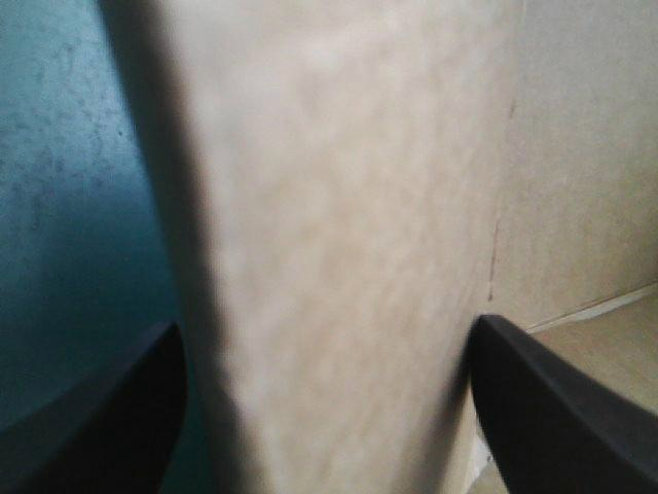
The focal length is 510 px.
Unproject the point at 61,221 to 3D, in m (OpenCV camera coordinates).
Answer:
(-0.125, 0.000, 0.243)

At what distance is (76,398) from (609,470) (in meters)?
0.079

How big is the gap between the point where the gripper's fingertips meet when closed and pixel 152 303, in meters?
0.164

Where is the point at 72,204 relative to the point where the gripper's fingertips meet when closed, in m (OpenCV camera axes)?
(-0.123, -0.040, 0.126)

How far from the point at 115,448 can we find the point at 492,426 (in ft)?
0.242

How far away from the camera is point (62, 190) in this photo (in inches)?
9.66

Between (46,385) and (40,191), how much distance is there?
0.089 m

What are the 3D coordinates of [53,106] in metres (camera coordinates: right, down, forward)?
(-0.131, -0.056, 0.249)

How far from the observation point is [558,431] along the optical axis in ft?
0.266

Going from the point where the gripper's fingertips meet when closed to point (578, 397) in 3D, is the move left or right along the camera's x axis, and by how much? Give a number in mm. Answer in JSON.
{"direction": "right", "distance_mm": 39}

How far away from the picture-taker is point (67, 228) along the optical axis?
0.244 metres

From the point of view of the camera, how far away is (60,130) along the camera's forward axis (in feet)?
0.815

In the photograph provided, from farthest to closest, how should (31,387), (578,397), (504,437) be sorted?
(31,387) → (504,437) → (578,397)

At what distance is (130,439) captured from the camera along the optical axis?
0.295ft

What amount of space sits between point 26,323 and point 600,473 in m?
0.236

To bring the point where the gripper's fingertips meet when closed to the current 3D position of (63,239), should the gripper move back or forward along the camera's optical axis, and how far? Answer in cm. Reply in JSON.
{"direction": "forward", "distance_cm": 12.3}

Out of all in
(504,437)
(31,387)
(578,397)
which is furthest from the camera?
(31,387)

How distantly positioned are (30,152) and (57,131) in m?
0.016

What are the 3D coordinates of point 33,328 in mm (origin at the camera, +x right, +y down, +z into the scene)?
(-131, 48, 232)

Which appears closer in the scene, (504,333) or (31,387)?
(504,333)

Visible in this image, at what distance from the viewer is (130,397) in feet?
0.294

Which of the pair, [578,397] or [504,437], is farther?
[504,437]

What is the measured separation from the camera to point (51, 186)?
0.798 feet

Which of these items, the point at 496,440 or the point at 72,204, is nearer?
the point at 496,440

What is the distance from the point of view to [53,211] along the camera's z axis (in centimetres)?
24.2

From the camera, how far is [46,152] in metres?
0.244
